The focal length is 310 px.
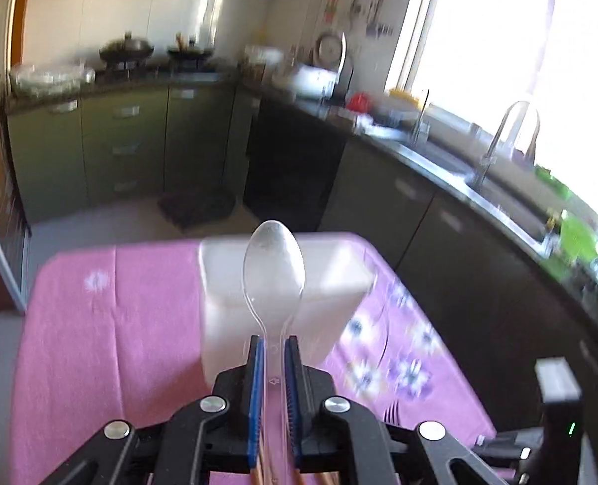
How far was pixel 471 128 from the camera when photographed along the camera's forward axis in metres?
1.229

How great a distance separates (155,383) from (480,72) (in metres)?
1.756

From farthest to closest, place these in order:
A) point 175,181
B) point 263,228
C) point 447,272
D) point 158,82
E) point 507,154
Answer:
point 175,181, point 158,82, point 507,154, point 447,272, point 263,228

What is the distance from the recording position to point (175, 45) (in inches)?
59.54

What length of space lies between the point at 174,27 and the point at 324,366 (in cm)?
217.6

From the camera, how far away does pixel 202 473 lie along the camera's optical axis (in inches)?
2.00

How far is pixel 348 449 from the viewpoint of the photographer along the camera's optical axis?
0.060 m

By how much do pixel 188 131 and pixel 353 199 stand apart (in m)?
1.056

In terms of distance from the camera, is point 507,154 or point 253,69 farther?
point 253,69

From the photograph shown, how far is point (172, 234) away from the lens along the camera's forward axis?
1601 mm

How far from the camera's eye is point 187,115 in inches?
60.10

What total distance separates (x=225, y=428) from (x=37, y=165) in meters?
1.717

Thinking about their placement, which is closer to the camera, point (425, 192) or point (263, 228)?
point (263, 228)

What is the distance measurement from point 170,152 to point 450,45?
1.688 m

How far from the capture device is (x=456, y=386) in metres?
0.372

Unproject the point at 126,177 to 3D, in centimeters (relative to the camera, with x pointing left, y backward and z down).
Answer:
(96.3, -151.2, -38.9)

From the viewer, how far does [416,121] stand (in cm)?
128.2

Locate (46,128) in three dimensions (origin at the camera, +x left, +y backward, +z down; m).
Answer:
(1.196, -1.030, -0.602)

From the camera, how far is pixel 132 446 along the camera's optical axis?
5.3 cm

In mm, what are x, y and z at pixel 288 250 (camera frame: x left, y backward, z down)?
(5, -140, 4)

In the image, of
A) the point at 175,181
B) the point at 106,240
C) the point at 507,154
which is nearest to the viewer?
the point at 507,154

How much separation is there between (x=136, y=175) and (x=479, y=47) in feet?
6.580

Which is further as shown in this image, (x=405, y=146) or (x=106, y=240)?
(x=106, y=240)
